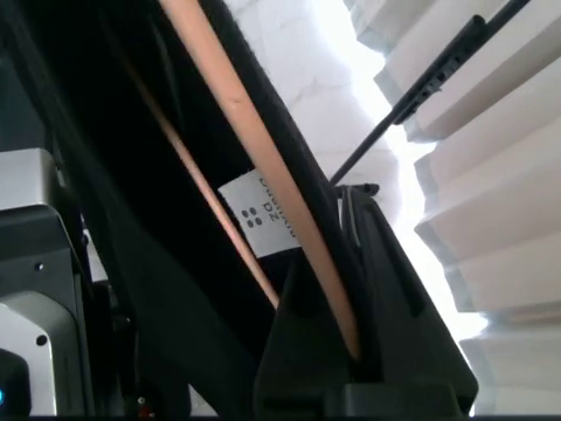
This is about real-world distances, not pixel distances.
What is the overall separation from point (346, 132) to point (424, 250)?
0.47m

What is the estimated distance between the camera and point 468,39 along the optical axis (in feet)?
1.88

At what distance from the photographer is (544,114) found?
86.2 cm

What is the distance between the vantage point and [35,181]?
0.31 meters

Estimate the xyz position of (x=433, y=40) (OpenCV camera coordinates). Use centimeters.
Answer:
(48.6, -54.2, 116.7)

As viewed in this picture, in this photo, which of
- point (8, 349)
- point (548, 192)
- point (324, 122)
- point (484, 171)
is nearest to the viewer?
point (8, 349)

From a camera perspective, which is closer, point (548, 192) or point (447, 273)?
point (548, 192)

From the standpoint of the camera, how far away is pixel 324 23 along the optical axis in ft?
4.63

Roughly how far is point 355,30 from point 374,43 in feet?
0.32

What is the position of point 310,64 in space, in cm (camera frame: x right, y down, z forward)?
(10.8, -51.9, 134.5)

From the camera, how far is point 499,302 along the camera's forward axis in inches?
39.42

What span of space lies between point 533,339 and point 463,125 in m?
0.63

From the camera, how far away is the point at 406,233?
3.983 ft

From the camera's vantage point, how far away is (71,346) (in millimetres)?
300

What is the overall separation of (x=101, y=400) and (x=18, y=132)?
0.23m

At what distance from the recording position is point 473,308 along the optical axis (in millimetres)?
1085

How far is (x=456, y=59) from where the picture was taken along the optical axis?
61.7 centimetres

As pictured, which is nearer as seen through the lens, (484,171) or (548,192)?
(548,192)

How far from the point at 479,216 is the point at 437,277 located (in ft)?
0.83

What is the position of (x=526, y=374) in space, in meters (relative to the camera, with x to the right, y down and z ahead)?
(0.640, 0.427, 0.931)

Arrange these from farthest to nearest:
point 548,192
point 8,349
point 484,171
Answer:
1. point 484,171
2. point 548,192
3. point 8,349

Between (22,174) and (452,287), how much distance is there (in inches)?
45.06

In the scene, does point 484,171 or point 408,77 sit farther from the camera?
point 408,77
